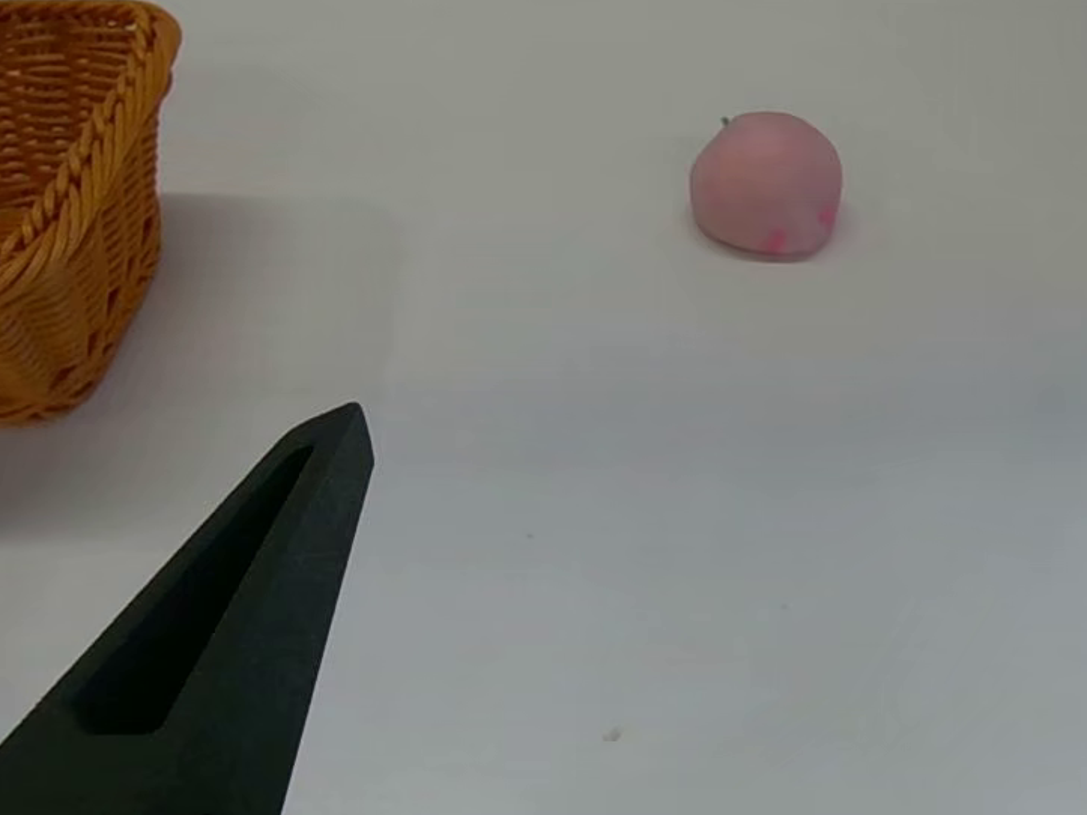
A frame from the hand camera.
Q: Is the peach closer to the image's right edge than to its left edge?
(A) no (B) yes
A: B
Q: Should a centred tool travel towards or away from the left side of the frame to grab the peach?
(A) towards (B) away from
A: B
